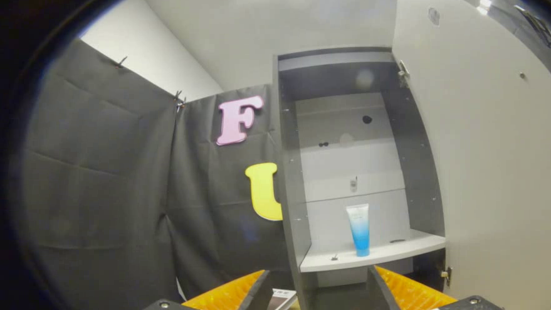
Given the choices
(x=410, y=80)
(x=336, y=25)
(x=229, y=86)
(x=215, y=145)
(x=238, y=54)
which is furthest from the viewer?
(x=229, y=86)

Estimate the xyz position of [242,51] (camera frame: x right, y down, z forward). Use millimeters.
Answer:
(-523, -1610, 2410)

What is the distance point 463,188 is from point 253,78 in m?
3.153

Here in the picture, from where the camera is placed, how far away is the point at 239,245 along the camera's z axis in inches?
36.19

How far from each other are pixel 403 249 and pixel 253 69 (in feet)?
9.990

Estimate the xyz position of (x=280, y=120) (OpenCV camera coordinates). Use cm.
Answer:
(1.0, -9.8, 49.3)

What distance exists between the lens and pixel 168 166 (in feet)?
3.926

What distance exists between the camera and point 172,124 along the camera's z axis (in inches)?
52.46

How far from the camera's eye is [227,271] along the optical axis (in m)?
0.878

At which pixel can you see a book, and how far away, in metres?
[276,305], 0.512 metres

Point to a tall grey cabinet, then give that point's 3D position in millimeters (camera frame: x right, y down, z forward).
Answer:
[351, 199], at (265, 179, 653)

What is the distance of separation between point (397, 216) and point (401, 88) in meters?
0.513

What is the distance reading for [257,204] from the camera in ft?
3.198

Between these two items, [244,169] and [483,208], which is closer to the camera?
[483,208]

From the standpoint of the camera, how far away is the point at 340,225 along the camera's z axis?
0.631 m

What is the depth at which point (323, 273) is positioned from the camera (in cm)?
57.6

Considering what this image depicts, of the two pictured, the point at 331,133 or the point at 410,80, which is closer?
the point at 410,80

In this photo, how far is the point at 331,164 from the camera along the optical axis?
0.716m

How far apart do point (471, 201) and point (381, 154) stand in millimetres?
464
